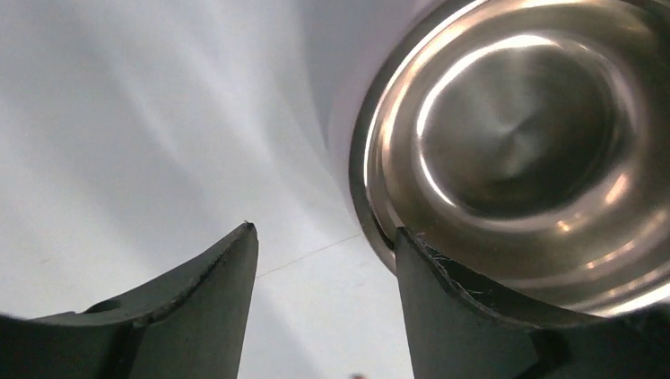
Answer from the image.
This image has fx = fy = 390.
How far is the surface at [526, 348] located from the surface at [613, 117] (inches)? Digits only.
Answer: 6.1
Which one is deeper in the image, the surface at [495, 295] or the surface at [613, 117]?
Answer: surface at [613, 117]
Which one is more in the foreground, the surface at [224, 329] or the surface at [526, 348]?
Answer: surface at [526, 348]
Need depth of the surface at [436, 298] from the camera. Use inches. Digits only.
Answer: 3.6
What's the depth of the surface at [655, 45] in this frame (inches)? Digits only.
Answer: 5.6
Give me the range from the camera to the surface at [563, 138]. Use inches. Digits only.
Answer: 6.7
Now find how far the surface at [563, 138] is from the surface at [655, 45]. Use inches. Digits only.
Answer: 1.8
